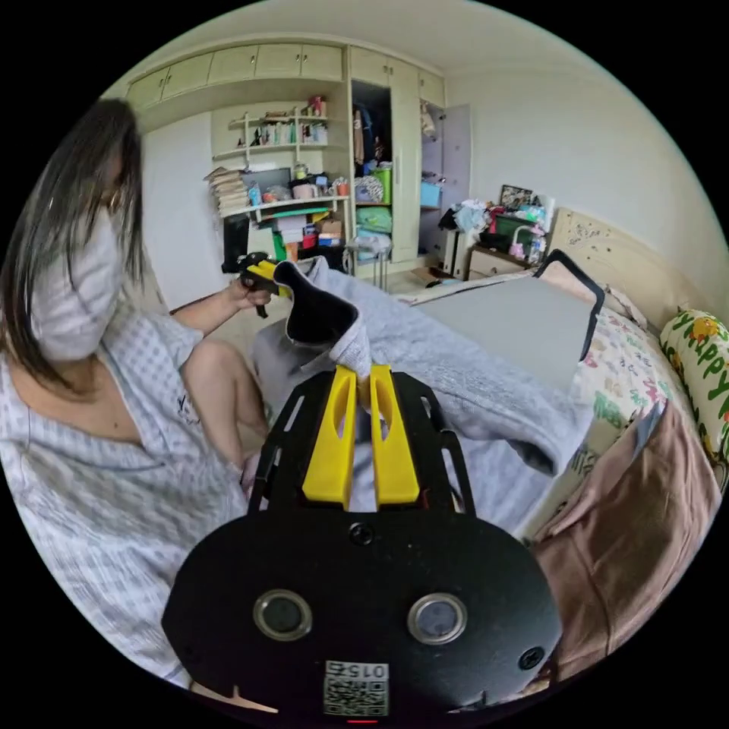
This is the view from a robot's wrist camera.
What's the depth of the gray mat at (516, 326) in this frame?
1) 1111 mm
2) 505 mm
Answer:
2) 505 mm
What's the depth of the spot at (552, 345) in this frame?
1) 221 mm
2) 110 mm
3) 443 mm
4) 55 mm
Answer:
3) 443 mm
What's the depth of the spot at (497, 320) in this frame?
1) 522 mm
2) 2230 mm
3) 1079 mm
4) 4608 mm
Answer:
1) 522 mm
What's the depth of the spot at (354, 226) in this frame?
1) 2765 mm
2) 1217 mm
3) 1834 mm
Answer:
3) 1834 mm
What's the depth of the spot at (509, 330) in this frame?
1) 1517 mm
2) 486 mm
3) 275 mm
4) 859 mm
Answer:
2) 486 mm
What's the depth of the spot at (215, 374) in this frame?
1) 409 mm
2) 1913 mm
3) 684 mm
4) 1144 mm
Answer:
1) 409 mm
